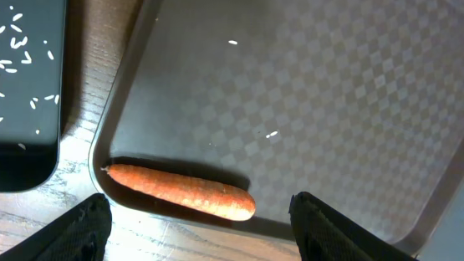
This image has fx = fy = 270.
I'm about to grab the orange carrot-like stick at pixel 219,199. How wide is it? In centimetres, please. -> Best guess: 2 centimetres.
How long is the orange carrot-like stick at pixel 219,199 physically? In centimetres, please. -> Roughly 13 centimetres at its longest.
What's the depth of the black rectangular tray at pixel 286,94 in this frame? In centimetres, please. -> Depth: 25 centimetres.
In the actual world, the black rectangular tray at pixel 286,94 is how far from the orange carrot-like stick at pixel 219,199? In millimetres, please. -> Roughly 110 millimetres in a straight line.
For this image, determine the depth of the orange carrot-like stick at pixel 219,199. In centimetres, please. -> 23 centimetres or so.
